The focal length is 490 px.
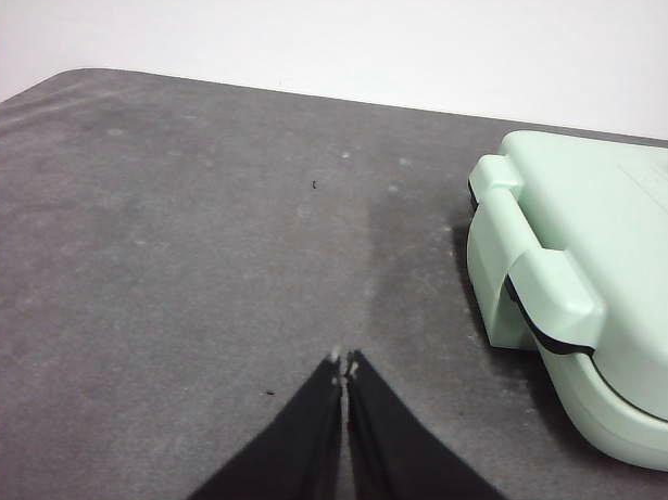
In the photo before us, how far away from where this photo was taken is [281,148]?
20.43 inches

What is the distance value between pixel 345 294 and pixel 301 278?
3.3 centimetres

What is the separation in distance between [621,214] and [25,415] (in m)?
0.321

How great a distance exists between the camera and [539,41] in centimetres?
64.6

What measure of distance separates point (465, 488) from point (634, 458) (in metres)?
0.190

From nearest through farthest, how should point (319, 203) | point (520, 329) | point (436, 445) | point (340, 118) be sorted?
point (436, 445)
point (520, 329)
point (319, 203)
point (340, 118)

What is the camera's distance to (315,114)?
0.621 metres

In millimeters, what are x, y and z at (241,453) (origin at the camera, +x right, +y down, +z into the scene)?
(-15, 32, 79)

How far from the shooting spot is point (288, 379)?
264 millimetres

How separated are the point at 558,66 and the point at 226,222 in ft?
1.728

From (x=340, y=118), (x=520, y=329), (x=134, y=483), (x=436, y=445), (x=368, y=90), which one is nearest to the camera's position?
(x=436, y=445)

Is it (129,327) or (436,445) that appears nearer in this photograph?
(436,445)

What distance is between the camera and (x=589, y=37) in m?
0.641

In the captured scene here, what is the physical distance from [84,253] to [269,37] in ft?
1.411

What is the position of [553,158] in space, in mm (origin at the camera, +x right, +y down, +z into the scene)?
(150, -62, 335)

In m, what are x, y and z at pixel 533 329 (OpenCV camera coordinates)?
(0.093, 0.037, 0.229)

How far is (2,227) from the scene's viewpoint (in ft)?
1.150

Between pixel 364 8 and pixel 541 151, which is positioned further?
pixel 364 8

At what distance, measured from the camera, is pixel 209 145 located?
0.504 m

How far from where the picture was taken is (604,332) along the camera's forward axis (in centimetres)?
21.1

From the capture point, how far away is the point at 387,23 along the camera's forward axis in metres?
0.640

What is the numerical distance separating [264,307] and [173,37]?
0.493 meters

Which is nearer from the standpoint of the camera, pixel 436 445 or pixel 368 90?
pixel 436 445
